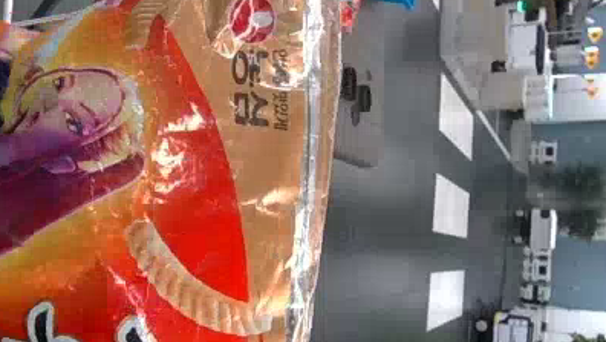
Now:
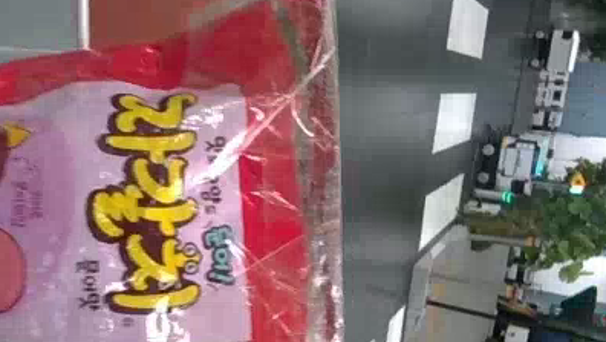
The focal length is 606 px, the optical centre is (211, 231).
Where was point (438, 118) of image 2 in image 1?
[429, 296]
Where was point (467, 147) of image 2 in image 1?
[460, 323]
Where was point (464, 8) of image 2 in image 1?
[446, 193]
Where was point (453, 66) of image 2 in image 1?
[440, 246]
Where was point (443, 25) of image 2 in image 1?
[426, 209]
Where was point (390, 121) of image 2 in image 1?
[383, 301]
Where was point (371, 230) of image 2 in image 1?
out of view
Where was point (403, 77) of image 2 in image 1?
[393, 258]
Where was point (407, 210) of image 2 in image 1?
out of view
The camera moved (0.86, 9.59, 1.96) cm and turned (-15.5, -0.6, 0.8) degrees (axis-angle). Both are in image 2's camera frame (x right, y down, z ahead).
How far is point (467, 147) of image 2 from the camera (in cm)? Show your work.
In image 1: (460, 323)
Lens distortion: small
With the camera's turn undone = (460, 323) rotated by (15.5, 0.6, -0.8) degrees = (467, 155)
Disparity in y = 155 − 147 = 8 px, too small to triangulate
Depth ≈ 653.0 cm
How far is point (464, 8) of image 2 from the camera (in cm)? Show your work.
In image 1: (446, 193)
Lens distortion: small
With the camera's turn undone = (446, 193) rotated by (15.5, 0.6, -0.8) degrees = (465, 17)
Disparity in y = 17 − 8 = 9 px, too small to triangulate
Depth ≈ 541.7 cm
